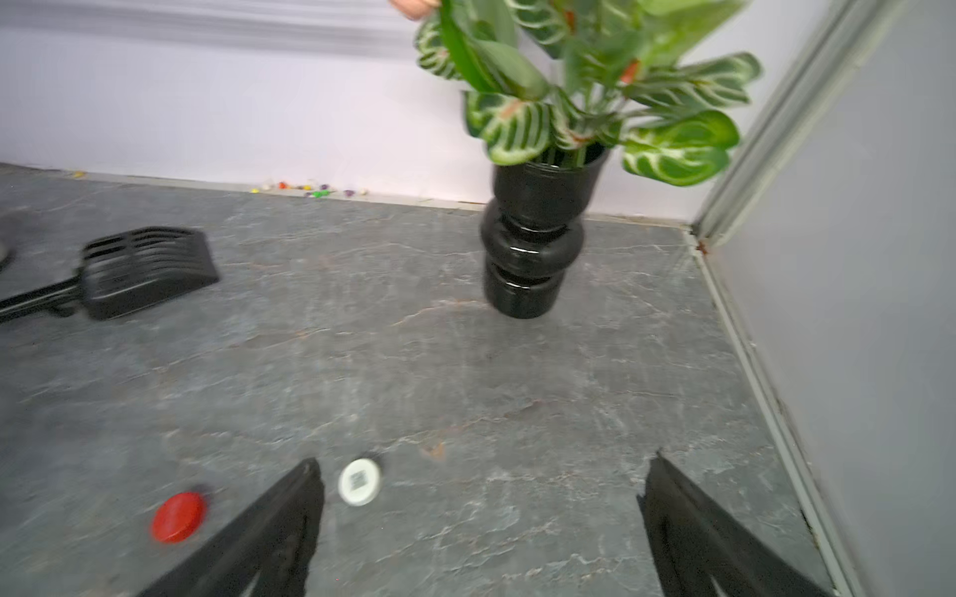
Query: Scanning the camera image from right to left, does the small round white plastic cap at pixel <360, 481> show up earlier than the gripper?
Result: No.
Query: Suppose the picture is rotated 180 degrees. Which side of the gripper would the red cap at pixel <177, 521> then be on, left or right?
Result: Right.
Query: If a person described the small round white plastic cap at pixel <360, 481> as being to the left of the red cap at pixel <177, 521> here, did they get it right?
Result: No.
